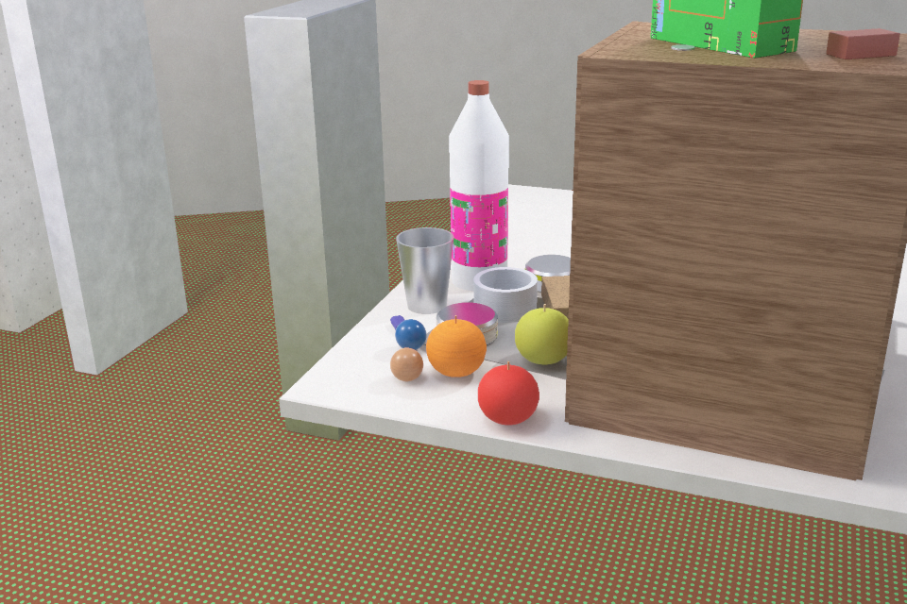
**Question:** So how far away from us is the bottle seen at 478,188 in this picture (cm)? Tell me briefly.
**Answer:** 143cm or so.

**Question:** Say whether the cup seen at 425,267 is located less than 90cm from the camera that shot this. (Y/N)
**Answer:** N

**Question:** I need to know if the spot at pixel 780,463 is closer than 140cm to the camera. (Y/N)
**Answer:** Y

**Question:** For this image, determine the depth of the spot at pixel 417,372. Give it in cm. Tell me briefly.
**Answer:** Around 123cm.

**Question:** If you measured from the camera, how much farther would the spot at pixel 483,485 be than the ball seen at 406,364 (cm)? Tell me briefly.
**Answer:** Estimated 127cm.

